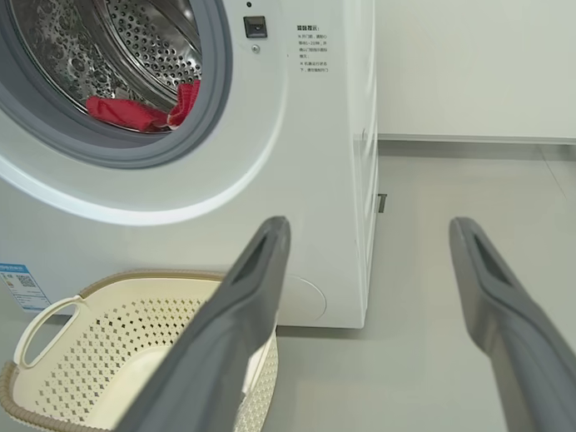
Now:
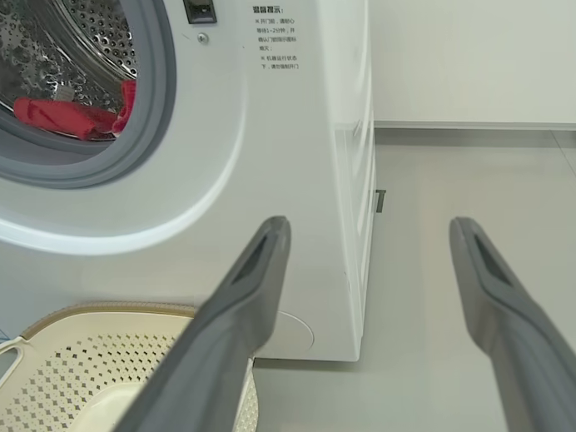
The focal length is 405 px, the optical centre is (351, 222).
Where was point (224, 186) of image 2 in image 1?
[262, 167]
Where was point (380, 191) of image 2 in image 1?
[382, 194]
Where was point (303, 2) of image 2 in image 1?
[334, 22]
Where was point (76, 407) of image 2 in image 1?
[117, 364]
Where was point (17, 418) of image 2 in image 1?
[71, 365]
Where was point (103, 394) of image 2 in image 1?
[139, 355]
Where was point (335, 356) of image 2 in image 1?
[343, 324]
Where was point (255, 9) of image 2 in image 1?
[299, 27]
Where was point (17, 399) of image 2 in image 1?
[72, 348]
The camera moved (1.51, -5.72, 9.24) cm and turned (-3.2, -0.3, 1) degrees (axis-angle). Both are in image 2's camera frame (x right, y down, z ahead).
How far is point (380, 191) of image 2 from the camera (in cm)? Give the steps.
Same point in image 1: (382, 194)
Lens distortion: small
With the camera's turn undone = (382, 194) rotated by (3.2, 0.3, -1) degrees = (384, 171)
Shift in y = 171 - 191 = -20 px
Pixels from centre = 171 - 222 = -51 px
Depth = (focal length * move down - pixels from centre * move ahead) / shift = (405 * (-5.72) - (-51) * 9.24) / (-20) = (-2316.6 - (-471.24)) / (-20) = -1845.36 / (-20) = 92.3 cm
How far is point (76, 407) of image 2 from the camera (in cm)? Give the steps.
Same point in image 1: (117, 364)
Lens distortion: too large to triangulate
Depth by eye ≈ 51.7 cm
